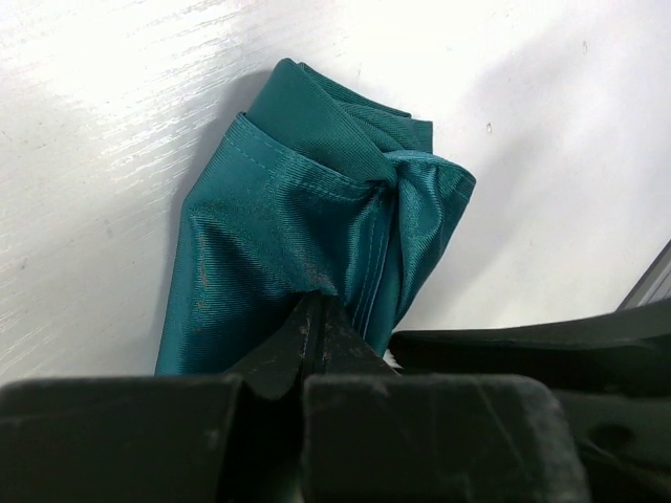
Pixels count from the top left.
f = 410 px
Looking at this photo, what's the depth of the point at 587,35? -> approx. 22.6 centimetres
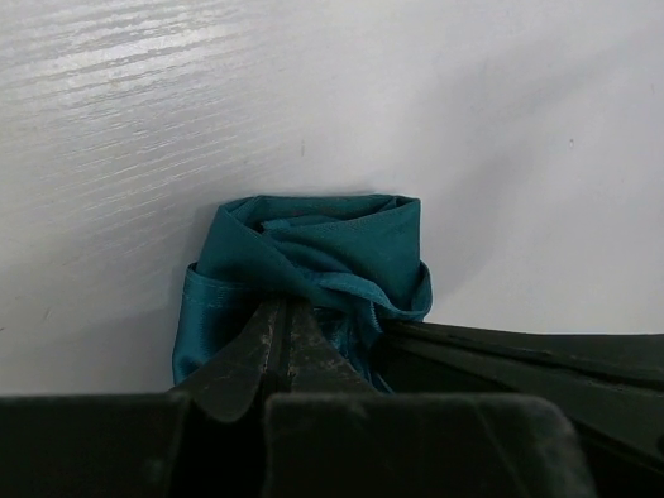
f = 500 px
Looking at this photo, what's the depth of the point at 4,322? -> approx. 11.5 centimetres
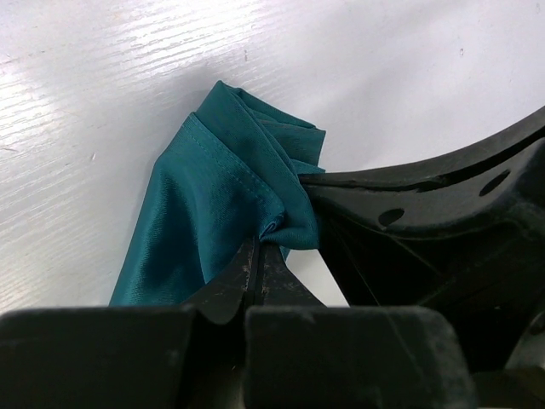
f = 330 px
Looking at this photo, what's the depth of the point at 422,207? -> approx. 9.3 centimetres
